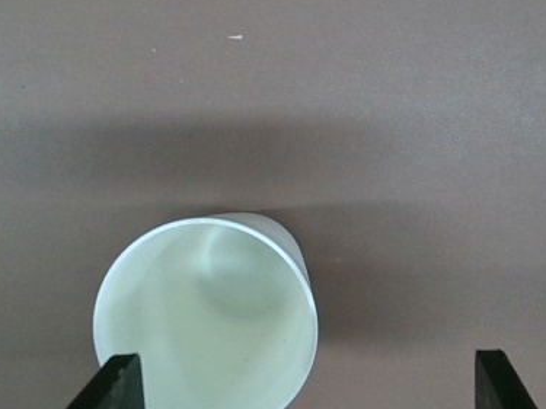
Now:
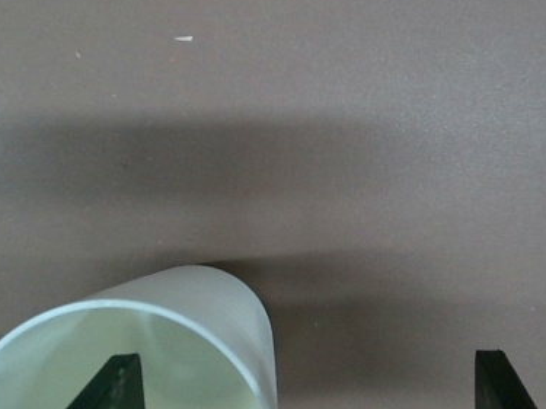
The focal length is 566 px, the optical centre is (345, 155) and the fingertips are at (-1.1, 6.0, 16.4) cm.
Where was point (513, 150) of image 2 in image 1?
[492, 124]
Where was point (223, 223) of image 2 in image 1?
[265, 180]
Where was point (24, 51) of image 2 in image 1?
[112, 47]
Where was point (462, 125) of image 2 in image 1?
[452, 105]
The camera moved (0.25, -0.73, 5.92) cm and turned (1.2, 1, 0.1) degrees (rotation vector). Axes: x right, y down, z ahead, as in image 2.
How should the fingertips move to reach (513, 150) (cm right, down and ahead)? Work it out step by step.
Match in image 1: (492, 124)
Lens distortion: small
Corrected for the turn = (492, 124) rotated by (-1.2, -1, -0.1) degrees = (481, 136)
Parallax in x = 481 - 513 = -32 px
Pixels from centre = 481 - 345 = 136 px
Depth = (focal length * move right - pixels from centre * move ahead) / parallax = (566 * 0.25 - 136 * 5.92) / (-32) = (141.5 - 805.12) / (-32) = -663.62 / (-32) = 20.7 cm
Right of the camera = (x - centre x) * depth / focal length = (513 - 345) * 20.7 / 566 = 6.1 cm
Down from the camera = (y - centre y) * depth / focal length = (150 - 155) * 20.7 / 566 = -0.2 cm
From the fingertips = (right, down, depth) - fingertips = (6.1, -0.2, 20.7) - (-1.1, 6.0, 16.4) = (7.2, -6.2, 4.3) cm
If I closed now, would that point be between the fingertips? no
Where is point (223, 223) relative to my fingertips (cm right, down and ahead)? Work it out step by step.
Match in image 1: (265, 180)
Lens distortion: small
Corrected for the turn = (265, 180) rotated by (-1.2, -1, -0.1) degrees = (255, 192)
Parallax in x = 255 - 223 = 32 px
Pixels from centre = 255 - 345 = -90 px
Depth = (focal length * move right - pixels from centre * move ahead) / parallax = (566 * 0.25 - (-90) * 5.92) / 32 = (141.5 - (-532.8)) / 32 = 674.3 / 32 = 21.1 cm
Right of the camera = (x - centre x) * depth / focal length = (223 - 345) * 21.1 / 566 = -4.5 cm
Down from the camera = (y - centre y) * depth / focal length = (223 - 155) * 21.1 / 566 = 2.5 cm
From the fingertips = (right, down, depth) - fingertips = (-4.5, 2.5, 21.1) - (-1.1, 6.0, 16.4) = (-3.4, -3.5, 4.7) cm
If I closed now, would that point be between the fingertips? no
